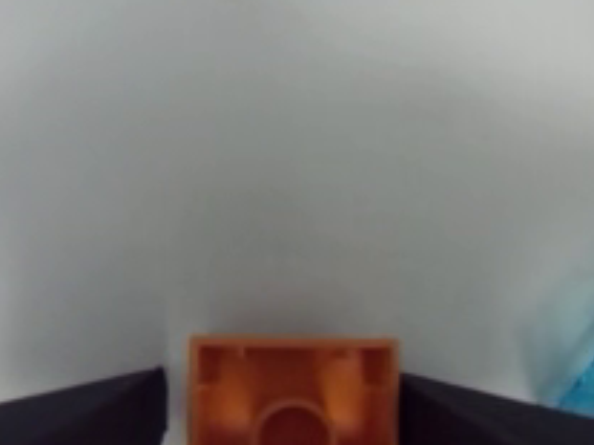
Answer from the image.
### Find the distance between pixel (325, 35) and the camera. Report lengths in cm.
13.0 centimetres.

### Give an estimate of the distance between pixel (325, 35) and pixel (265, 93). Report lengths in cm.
1.8 centimetres.

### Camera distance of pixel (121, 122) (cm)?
12.5 centimetres.

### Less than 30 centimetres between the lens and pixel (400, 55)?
Yep.

